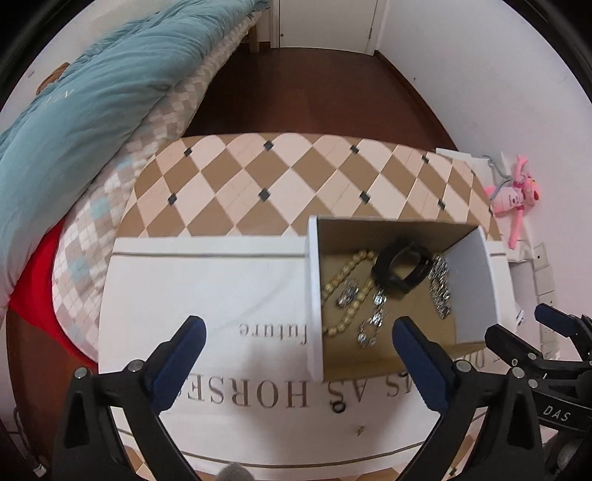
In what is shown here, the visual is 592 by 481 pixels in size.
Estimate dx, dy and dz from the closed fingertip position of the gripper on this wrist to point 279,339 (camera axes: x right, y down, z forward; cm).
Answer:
(-1.6, 4.7, 7.2)

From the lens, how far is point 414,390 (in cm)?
18.3

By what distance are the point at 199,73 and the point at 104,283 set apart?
535mm

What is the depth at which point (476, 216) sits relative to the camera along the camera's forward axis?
0.266 m

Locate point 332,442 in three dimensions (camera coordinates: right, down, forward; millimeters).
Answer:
(34, 187, 163)

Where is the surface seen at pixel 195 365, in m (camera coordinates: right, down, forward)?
(-0.100, 0.112, 0.187)

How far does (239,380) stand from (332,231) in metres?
0.163

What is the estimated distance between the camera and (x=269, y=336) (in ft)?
0.665

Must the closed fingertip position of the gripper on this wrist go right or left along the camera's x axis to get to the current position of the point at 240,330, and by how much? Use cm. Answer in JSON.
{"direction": "left", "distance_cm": 5.4}

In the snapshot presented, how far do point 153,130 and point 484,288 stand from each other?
532mm

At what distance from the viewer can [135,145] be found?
0.280m

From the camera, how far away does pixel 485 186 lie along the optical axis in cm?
60.0

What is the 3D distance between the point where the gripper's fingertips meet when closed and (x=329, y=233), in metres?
0.085

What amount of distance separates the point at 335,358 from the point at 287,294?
78 mm

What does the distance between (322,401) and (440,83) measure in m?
1.467

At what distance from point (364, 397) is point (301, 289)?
12.8 cm

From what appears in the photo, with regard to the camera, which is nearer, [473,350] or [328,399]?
[473,350]

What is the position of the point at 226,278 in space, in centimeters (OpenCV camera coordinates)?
(-7.2, 2.7, 22.1)

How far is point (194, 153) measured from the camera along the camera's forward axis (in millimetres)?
281

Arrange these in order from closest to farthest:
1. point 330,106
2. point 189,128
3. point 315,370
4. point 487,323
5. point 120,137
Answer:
point 315,370
point 487,323
point 120,137
point 189,128
point 330,106

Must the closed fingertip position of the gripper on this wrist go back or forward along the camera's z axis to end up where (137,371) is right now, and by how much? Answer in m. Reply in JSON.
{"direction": "back", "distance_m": 0.072}

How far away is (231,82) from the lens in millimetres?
1088

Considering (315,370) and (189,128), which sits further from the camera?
(189,128)

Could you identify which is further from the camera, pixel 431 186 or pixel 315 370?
pixel 431 186

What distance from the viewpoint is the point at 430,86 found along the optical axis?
90.4cm

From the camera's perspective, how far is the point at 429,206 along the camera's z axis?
0.869ft

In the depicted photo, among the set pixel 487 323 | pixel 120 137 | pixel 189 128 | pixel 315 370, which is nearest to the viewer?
pixel 315 370
